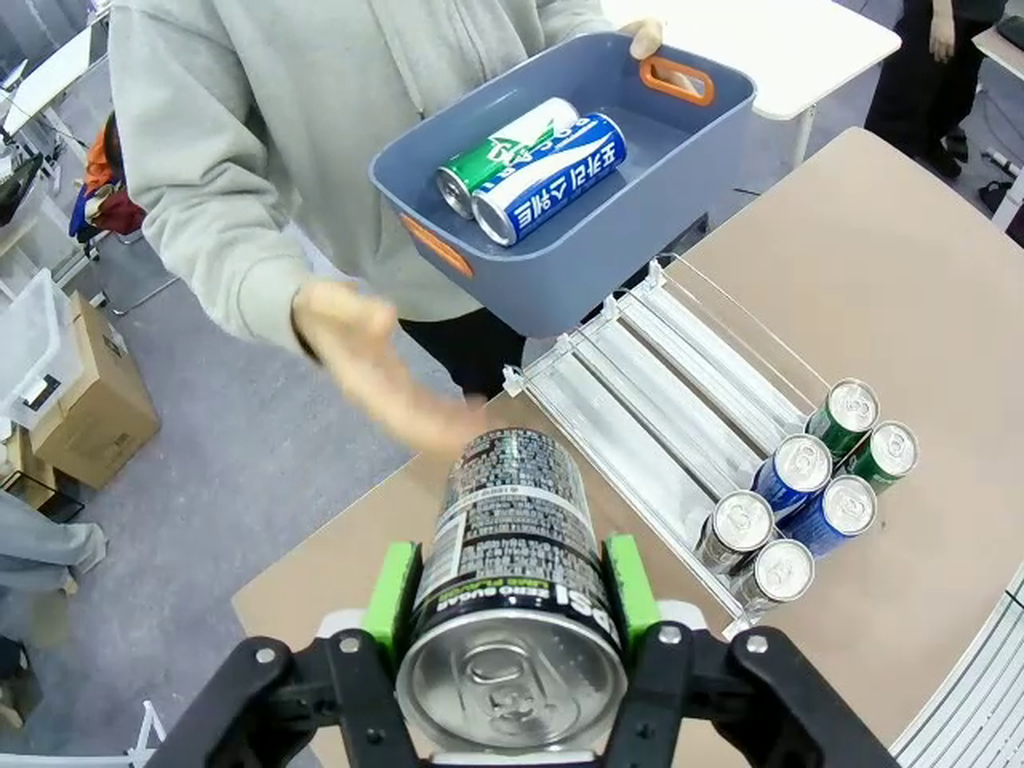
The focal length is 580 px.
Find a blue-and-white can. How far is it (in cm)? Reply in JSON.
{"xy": [546, 176], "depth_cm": 43.7}
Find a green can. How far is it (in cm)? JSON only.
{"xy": [464, 175], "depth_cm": 45.1}
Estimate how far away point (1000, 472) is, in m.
0.514
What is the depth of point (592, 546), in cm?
13.9
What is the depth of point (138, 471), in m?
1.707
